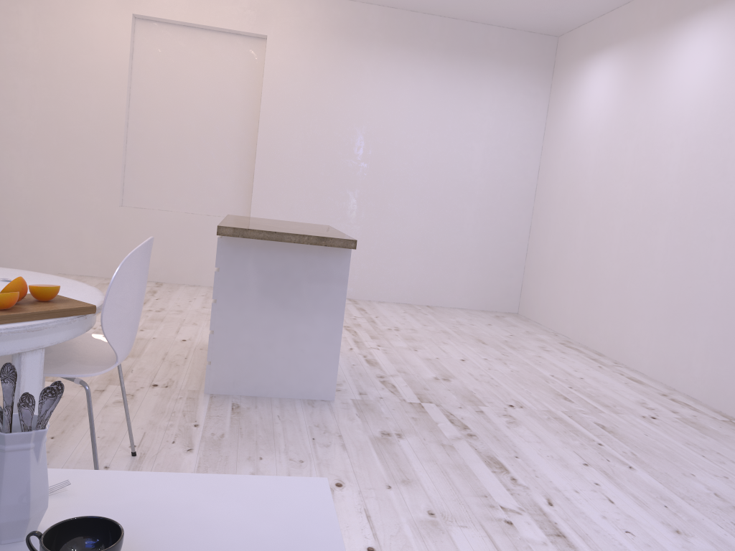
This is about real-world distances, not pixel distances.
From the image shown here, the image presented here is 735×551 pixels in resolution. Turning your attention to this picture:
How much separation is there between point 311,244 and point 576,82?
13.9ft

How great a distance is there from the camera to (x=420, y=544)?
6.51ft

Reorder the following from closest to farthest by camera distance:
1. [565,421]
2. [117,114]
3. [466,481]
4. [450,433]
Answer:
[466,481] → [450,433] → [565,421] → [117,114]

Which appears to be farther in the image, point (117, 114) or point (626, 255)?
point (117, 114)

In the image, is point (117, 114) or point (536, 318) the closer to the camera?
point (117, 114)

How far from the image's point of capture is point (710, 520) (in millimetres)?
2390

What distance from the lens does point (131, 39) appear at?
5.94 meters

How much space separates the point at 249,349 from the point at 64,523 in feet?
8.18

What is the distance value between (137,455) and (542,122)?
5580 millimetres

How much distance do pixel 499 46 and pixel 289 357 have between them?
4642 millimetres

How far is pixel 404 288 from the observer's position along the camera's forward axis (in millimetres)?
6678

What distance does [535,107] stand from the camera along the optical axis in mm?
6657

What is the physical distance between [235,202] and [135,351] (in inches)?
115

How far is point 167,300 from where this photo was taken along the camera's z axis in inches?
212

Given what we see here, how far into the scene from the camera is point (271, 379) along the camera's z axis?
3193 mm

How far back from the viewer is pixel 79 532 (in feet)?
2.25

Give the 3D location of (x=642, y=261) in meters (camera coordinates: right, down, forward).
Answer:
(2.09, -0.11, 4.85)

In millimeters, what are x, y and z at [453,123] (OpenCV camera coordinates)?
(887, -1557, 6529)

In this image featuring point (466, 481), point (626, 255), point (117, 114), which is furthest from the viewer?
point (117, 114)

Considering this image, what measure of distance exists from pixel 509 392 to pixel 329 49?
3973 millimetres

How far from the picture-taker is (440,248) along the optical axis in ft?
21.9

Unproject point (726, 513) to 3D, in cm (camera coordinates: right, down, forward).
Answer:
(139, 92, 247)
